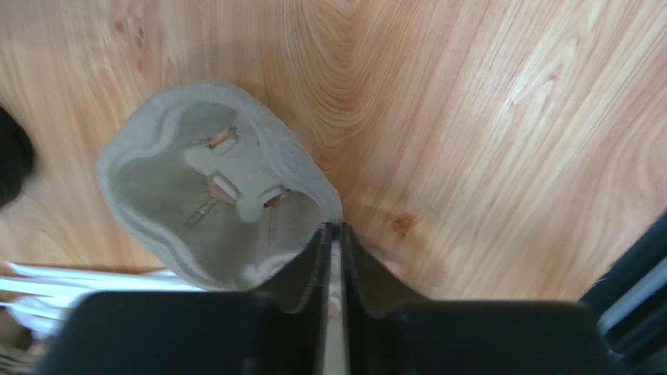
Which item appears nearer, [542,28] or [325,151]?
[542,28]

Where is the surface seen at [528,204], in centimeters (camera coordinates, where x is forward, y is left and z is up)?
(17.5, -9.9, -0.7)

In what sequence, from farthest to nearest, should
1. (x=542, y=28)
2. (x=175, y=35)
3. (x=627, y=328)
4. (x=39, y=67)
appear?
(x=627, y=328), (x=39, y=67), (x=175, y=35), (x=542, y=28)

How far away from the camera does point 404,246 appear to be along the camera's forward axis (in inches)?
8.06

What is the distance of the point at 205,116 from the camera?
0.15m

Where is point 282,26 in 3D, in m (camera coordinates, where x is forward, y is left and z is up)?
(0.150, 0.025, 0.073)

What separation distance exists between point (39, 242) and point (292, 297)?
0.31m

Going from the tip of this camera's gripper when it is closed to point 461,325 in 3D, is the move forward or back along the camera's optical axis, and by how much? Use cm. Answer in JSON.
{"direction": "back", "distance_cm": 11.7}

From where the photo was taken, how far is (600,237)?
177mm

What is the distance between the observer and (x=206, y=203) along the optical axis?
0.19m

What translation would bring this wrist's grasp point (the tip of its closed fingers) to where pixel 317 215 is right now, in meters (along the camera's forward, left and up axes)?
(0.019, 0.009, 0.006)

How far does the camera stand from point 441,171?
0.17 m

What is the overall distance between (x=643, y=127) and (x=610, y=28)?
1.86 inches

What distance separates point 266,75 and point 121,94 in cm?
8.7

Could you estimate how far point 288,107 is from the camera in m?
0.17

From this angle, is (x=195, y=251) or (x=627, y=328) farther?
(x=627, y=328)

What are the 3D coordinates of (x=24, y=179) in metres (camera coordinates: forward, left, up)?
(0.215, 0.201, 0.007)

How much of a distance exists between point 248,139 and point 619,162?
0.583ft

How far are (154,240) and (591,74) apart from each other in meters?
0.21

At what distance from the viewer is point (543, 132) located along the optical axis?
0.15 metres

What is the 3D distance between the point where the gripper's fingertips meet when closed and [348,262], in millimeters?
49

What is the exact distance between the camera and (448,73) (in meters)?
0.15

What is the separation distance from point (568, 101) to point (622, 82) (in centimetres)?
2.0

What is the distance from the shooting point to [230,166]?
0.607ft

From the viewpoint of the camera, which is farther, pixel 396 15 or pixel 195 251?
pixel 195 251

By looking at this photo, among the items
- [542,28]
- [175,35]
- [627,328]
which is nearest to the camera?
[542,28]

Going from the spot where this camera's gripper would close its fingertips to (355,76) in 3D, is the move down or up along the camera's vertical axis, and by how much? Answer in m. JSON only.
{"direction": "up", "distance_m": 0.072}
